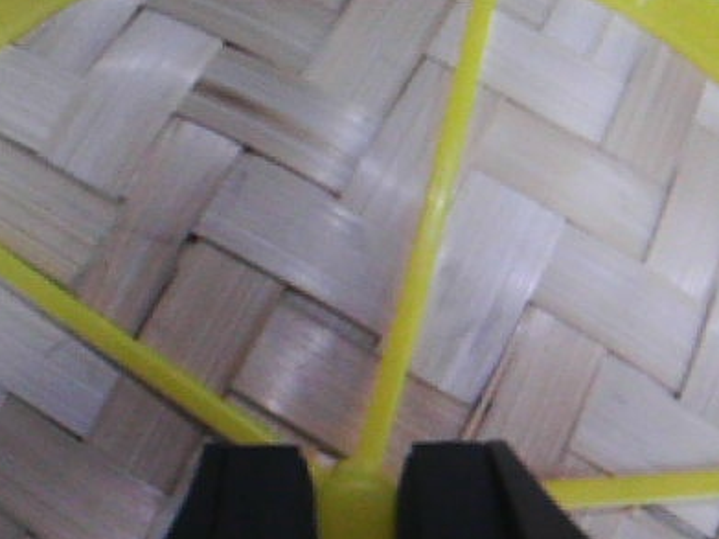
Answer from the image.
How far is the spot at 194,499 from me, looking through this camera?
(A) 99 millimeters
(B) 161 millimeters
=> A
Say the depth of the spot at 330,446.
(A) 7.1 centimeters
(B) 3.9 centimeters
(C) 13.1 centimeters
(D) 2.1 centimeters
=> C
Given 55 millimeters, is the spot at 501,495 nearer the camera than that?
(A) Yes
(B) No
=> B
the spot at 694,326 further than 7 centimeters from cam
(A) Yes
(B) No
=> A
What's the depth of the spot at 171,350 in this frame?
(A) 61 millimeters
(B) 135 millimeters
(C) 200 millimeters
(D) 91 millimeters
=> B
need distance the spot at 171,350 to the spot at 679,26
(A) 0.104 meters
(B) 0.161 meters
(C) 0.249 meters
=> A
